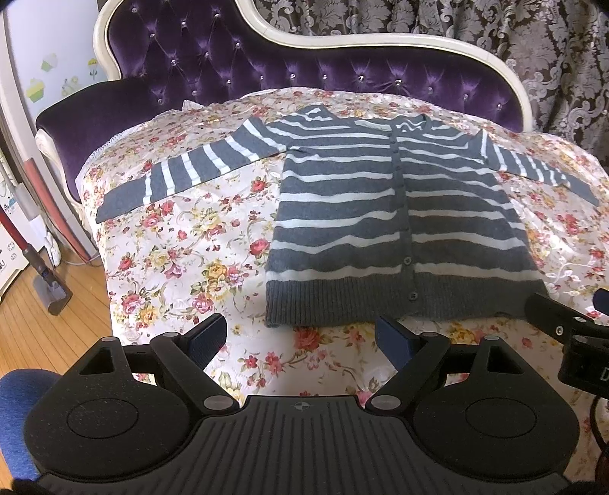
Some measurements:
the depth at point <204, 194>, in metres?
0.375 m
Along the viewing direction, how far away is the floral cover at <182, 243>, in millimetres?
331 mm
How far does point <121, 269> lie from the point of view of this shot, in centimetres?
30.5 cm
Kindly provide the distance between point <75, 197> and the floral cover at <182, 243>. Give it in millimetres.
500 mm
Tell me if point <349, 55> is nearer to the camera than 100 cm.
yes
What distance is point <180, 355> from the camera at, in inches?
3.2 in
